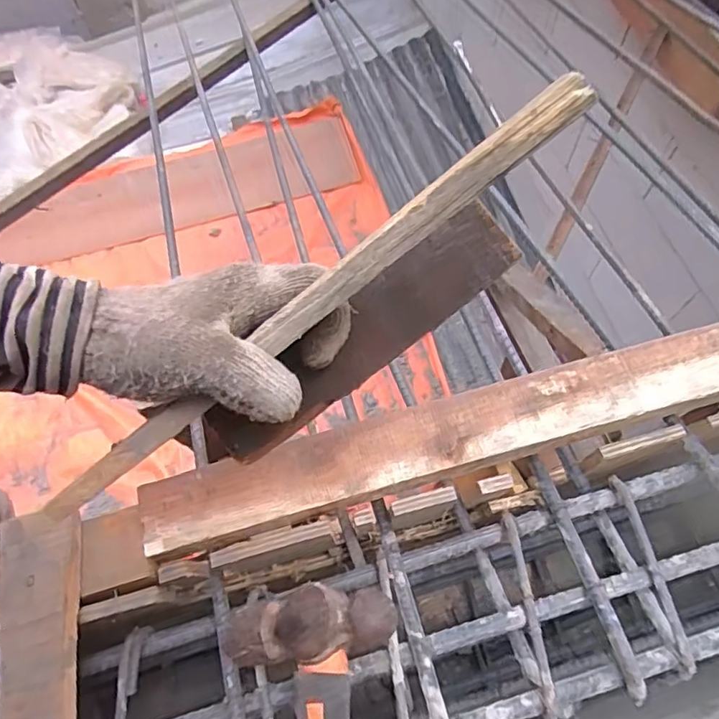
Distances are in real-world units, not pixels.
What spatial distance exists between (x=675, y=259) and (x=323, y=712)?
144.9cm

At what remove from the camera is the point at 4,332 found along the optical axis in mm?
257

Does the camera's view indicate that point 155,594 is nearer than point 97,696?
Yes

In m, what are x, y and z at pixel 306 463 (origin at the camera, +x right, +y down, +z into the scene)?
(-0.043, 0.082, 0.455)

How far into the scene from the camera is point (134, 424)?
2.086 meters

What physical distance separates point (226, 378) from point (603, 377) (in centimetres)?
33.9

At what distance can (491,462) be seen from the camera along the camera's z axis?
0.460 meters

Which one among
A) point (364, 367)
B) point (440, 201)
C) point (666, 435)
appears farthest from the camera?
point (666, 435)

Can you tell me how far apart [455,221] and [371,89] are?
2.312 meters

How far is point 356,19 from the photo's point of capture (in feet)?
7.771

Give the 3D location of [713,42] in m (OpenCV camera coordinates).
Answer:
(0.624, -0.559, 1.002)

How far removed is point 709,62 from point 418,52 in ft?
5.057

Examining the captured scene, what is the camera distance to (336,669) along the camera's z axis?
36.1cm

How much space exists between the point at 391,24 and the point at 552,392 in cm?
238.3

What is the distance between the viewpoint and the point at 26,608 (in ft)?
1.333

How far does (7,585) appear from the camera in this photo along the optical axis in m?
0.418

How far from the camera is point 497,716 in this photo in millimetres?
412

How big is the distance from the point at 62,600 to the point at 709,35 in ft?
4.127

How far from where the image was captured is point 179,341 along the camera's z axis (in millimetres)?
248

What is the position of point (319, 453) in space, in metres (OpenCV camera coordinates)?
(-0.032, 0.075, 0.456)

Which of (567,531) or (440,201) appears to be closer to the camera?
(440,201)

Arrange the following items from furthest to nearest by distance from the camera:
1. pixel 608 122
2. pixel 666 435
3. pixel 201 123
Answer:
pixel 201 123
pixel 608 122
pixel 666 435

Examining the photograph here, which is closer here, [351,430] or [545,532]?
[351,430]
